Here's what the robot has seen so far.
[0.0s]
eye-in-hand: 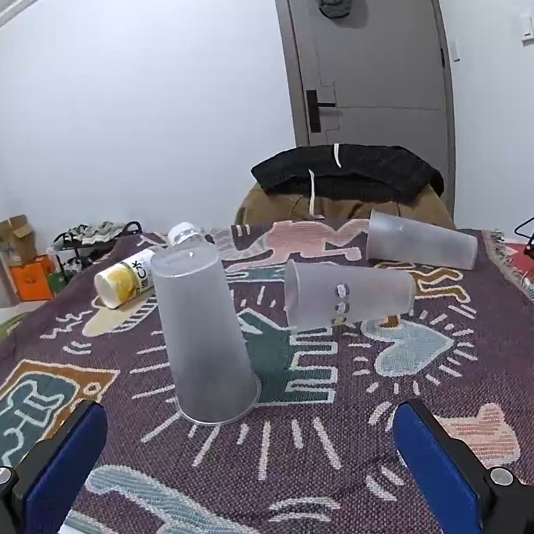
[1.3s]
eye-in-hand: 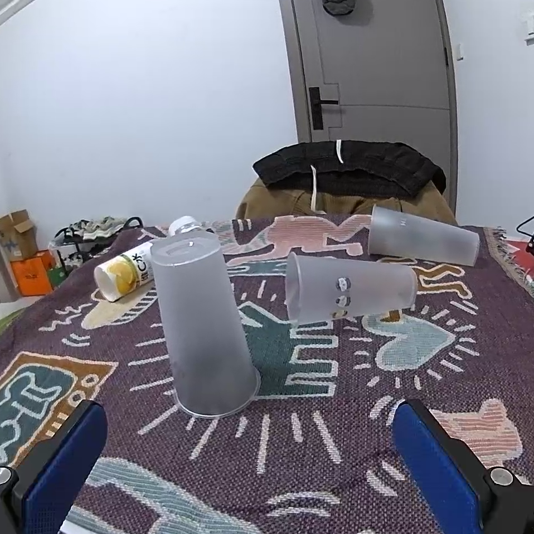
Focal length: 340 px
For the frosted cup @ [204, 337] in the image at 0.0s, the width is 66 millimeters.
